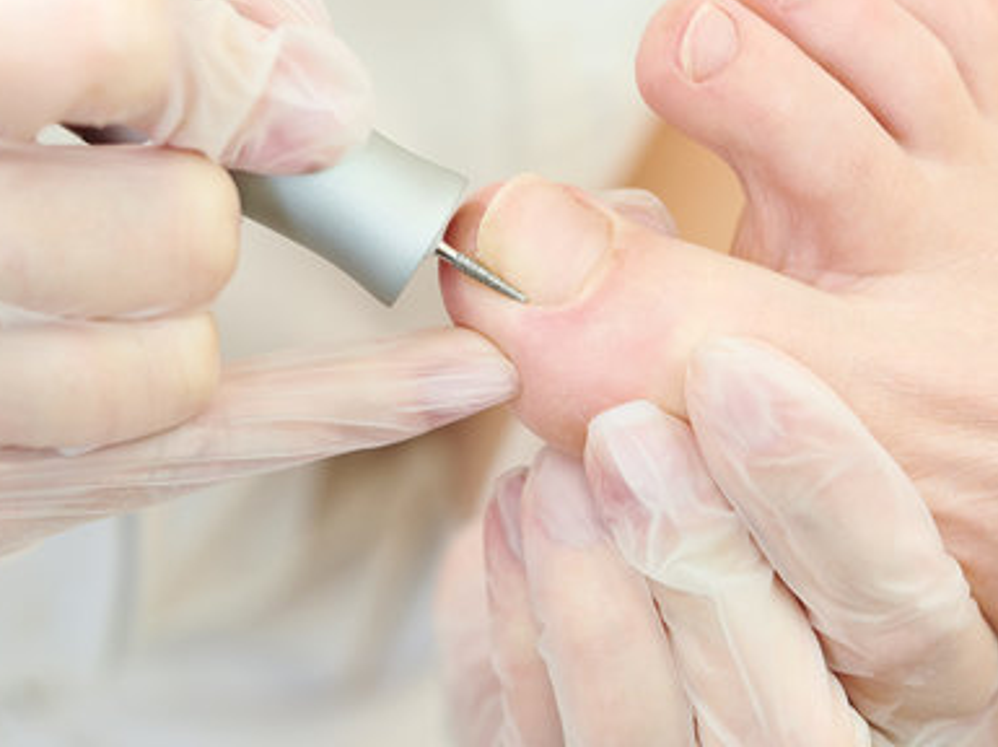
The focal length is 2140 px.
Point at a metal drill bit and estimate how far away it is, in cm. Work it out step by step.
Pixel: (478, 271)
Opposite edges: (436, 247), (527, 299)
Apparent span = √((527 − 436)² + (299 − 247)²) = 105 px
Actual span ≈ 1.3 cm
Distance from the camera = focal length × actual span ÷ apparent span = 2140 × 1.3 ÷ 105 = 26.5 cm
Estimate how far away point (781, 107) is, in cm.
28.6
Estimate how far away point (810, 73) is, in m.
0.289
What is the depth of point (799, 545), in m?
0.273
